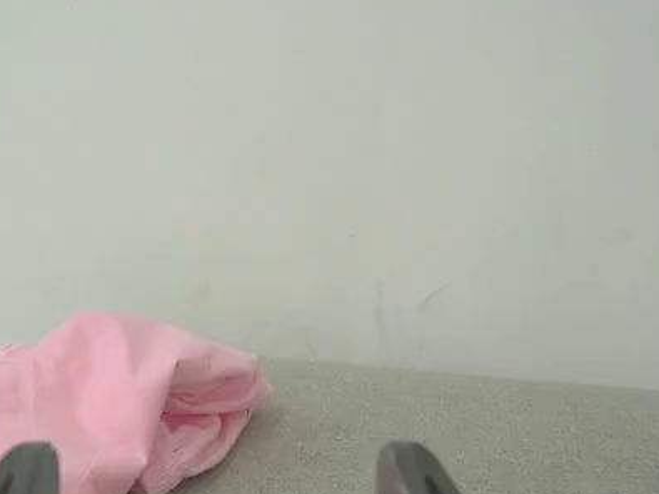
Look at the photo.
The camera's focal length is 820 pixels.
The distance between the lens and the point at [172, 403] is 0.361 m.
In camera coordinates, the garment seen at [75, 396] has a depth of 0.339 m.
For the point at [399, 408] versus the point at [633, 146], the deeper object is the point at [633, 146].
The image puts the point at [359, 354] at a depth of 0.657 m.
